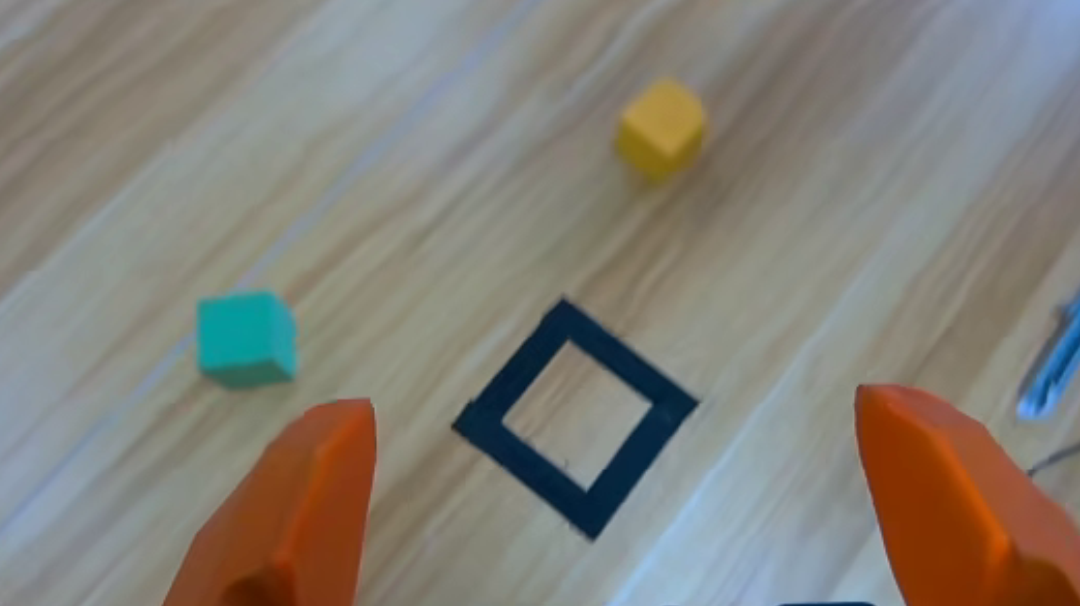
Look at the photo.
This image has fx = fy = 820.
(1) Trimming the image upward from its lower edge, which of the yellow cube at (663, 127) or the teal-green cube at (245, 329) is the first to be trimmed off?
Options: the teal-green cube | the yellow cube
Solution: the teal-green cube
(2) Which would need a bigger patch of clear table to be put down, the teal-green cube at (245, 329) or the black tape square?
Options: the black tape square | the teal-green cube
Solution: the black tape square
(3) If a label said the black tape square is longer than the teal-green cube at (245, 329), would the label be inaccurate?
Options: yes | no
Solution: no
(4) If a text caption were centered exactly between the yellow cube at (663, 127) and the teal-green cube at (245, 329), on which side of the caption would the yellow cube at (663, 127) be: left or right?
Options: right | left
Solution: right
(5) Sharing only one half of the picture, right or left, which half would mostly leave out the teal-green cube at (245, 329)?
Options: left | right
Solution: right
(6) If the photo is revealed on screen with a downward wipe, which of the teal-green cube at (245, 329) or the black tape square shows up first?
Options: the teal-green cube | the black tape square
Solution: the teal-green cube
